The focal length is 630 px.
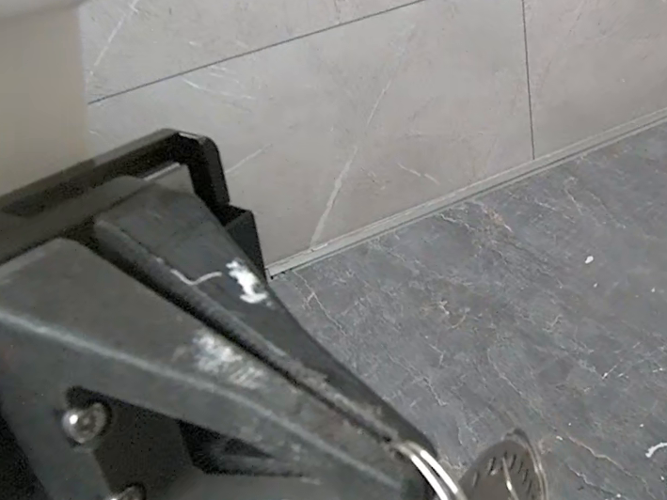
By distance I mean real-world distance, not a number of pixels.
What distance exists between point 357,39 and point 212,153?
1.729 feet

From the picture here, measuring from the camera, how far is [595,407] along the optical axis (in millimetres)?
464

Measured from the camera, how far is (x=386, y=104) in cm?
71.7

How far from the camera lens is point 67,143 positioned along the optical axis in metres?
0.16

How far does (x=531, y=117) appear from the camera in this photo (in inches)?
29.87

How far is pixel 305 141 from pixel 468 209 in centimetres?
18.5

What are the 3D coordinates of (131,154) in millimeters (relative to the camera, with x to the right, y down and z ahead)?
(-45, -20, 174)

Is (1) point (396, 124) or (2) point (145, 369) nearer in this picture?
(2) point (145, 369)

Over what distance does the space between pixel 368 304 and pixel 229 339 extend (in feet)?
1.66

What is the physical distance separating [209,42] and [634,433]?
1.647 feet

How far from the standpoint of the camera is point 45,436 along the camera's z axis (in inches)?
5.24

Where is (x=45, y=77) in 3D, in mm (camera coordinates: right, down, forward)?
(-53, -31, 147)

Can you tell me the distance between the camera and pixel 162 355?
0.12 meters

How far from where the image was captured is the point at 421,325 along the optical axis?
586 mm

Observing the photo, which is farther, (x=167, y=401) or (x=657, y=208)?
(x=657, y=208)

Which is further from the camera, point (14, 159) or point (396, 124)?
point (396, 124)

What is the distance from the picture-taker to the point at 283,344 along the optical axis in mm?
123
